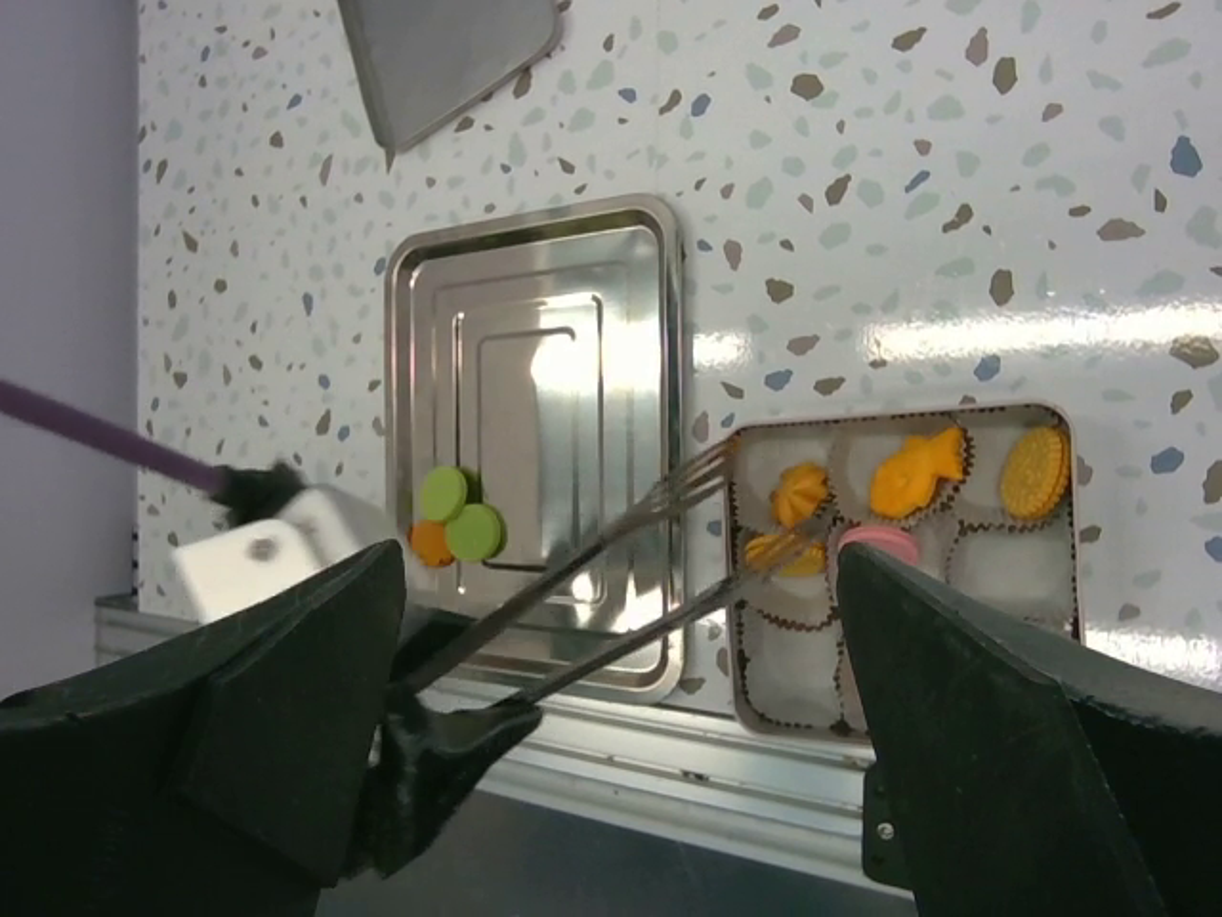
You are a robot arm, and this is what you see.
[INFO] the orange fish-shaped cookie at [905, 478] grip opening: 3.0 cm.
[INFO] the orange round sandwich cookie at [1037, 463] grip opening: 3.5 cm.
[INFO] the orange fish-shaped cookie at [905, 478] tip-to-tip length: 6.1 cm.
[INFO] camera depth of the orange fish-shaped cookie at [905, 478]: 41.4 cm.
